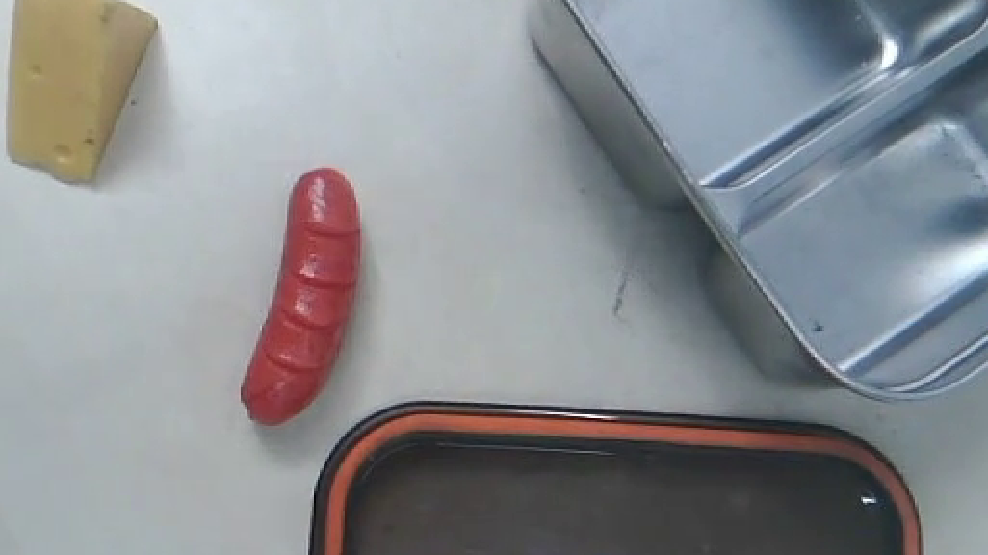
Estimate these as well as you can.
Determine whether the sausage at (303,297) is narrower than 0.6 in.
no
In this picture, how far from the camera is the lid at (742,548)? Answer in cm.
The lid at (742,548) is at a depth of 35.6 cm.
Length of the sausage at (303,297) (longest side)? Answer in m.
In the real world, the longest dimension of the sausage at (303,297) is about 0.093 m.
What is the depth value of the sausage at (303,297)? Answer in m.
The sausage at (303,297) has a depth from the camera of 0.331 m.
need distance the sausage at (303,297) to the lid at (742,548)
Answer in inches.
The segment joining the sausage at (303,297) and the lid at (742,548) has a length of 7.4 in.
